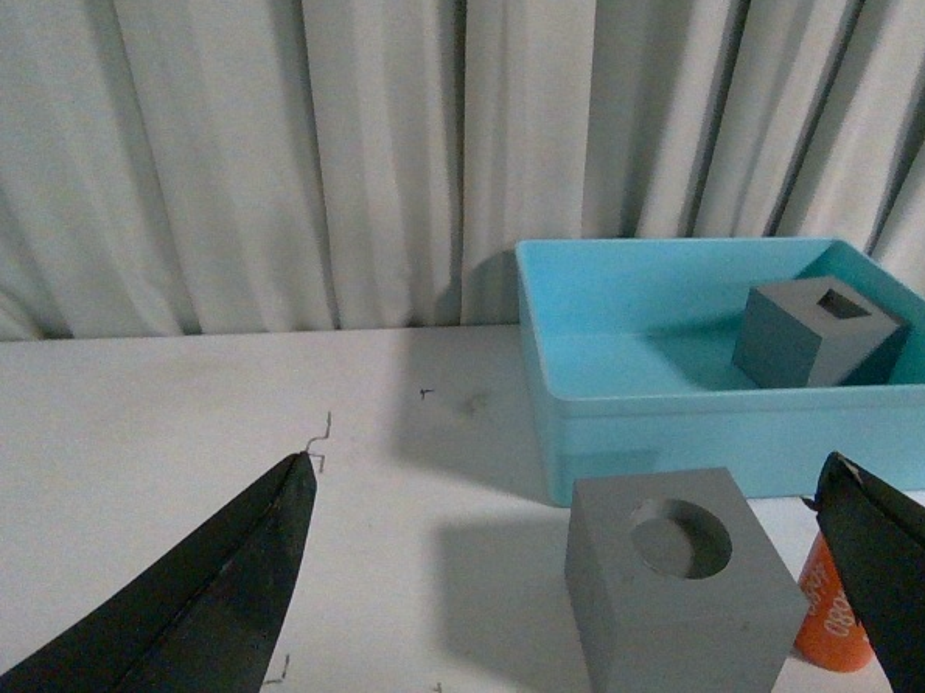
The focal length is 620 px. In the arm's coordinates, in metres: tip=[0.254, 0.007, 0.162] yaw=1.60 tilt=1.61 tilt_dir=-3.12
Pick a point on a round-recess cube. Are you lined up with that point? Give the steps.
Round-recess cube: pixel (672, 585)
Going straight down, the gripper lands: below the image
Offset right in the image ≈ 0.079 m
Offset up in the image ≈ 0.118 m
Image right, in the arm's axes = (cos(yaw), sin(yaw)) = (cos(1.60), sin(1.60)) = (-0.029, 1.000)
Image up, in the arm's axes = (-sin(yaw), cos(yaw)) = (-1.000, -0.029)
Move = offset right * image right + offset up * image up = 0.079 * (-0.029, 1.000) + 0.118 * (-1.000, -0.029) = (-0.120, 0.076) m
New position = tip + move = (0.254, 0.007) + (-0.120, 0.076) = (0.134, 0.083) m
Distance to move = sqrt((-0.120)^2 + 0.076^2) = 0.142 m
Lined up (within 0.02 m)? 0.142 >= 0.02, so no
